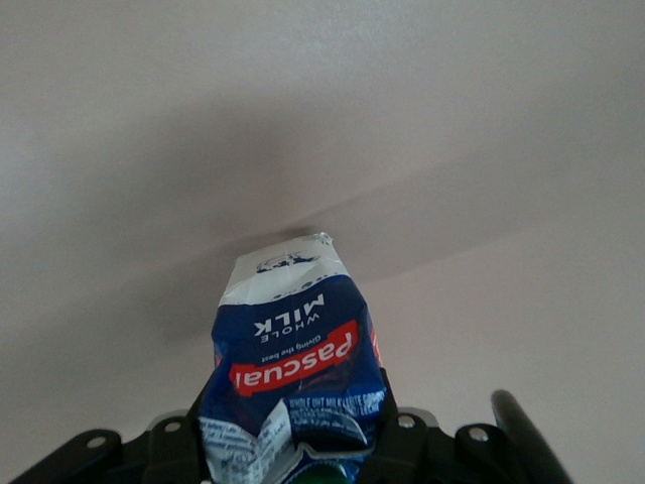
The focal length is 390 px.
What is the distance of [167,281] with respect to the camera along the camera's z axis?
344 mm

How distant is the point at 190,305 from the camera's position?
355 millimetres

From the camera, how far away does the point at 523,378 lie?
428 millimetres

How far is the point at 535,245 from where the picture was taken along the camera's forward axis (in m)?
0.36

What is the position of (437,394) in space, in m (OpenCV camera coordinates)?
(0.123, 0.165, 0.424)

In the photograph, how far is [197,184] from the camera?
31.4cm

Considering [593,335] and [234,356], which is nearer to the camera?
[234,356]

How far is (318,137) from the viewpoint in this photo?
0.31 m

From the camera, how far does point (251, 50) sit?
11.08 inches

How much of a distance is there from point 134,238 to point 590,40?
398 mm

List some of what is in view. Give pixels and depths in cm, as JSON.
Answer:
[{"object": "milk", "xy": [294, 348], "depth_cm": 13.4}]

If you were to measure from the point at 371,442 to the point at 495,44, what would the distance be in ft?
0.99

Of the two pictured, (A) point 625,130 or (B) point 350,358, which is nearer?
(B) point 350,358

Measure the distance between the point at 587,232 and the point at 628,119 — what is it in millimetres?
102

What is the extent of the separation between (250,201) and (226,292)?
5.42 inches

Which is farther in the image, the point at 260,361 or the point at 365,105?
the point at 365,105

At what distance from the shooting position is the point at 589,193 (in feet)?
1.15

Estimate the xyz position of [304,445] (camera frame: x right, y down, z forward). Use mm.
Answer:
(-6, 56, 108)
